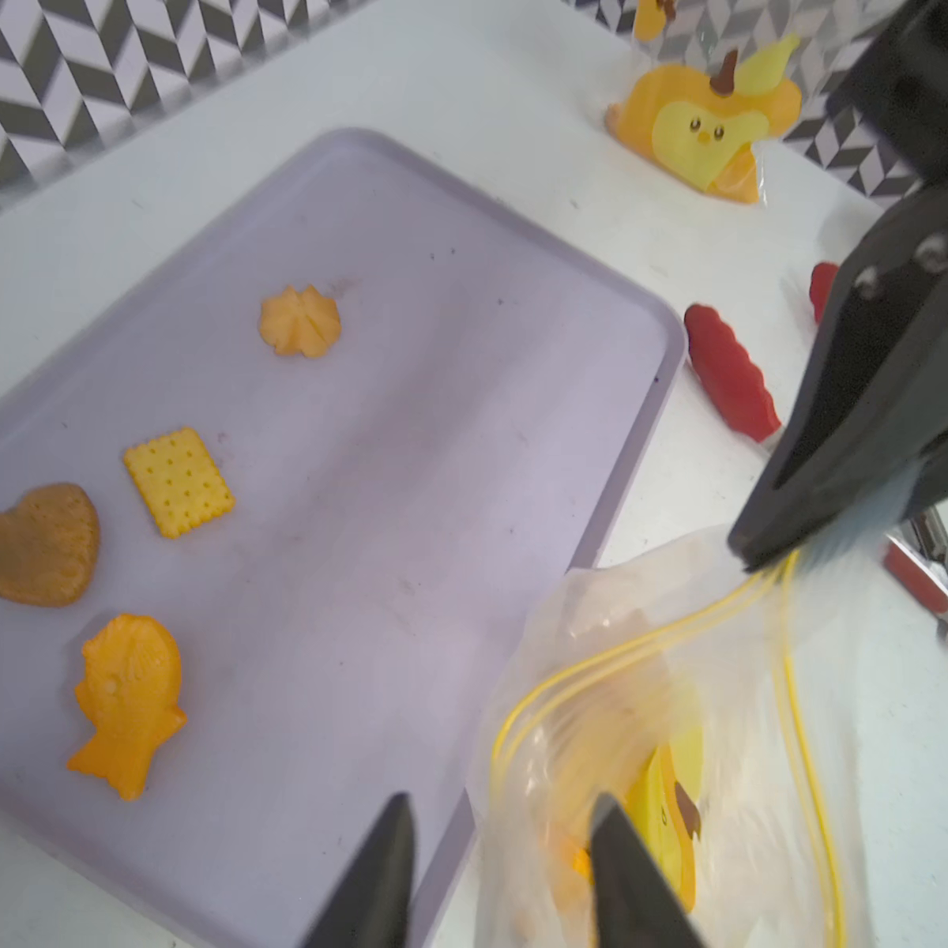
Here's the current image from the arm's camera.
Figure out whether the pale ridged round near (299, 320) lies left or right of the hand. Relative to the end effector, the pale ridged round near (299, 320) falls on the left.
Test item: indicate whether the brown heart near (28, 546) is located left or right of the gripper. Relative to my fingers, the brown heart near (28, 546) is on my left.
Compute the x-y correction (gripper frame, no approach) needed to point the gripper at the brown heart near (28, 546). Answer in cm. To line the gripper up with the brown heart near (28, 546) in its own frame, it should move 19.4 cm left and 3.7 cm down.
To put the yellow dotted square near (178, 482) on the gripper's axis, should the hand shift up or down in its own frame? In gripper coordinates, the vertical direction toward the yellow dotted square near (178, 482) is down.
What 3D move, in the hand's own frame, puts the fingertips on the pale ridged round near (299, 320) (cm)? Using the gripper's own axes, the move from the fingertips to the pale ridged round near (299, 320) is 9.6 cm left, 3.5 cm up and 25.7 cm forward.
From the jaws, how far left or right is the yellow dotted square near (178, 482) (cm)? In the left-right direction, the yellow dotted square near (178, 482) is displaced from the claw by 14.1 cm left.
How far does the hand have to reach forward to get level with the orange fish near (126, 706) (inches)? The remaining forward travel before the fingers are even with the orange fish near (126, 706) is 3.7 in.
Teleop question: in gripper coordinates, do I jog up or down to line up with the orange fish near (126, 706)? For pointing at the orange fish near (126, 706), the required vertical shift in gripper coordinates is down.
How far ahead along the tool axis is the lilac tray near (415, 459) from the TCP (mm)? Looking down the gripper's axis, the fingertips are behind the lilac tray near (415, 459) by 210 mm.
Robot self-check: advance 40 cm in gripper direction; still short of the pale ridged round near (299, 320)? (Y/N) N
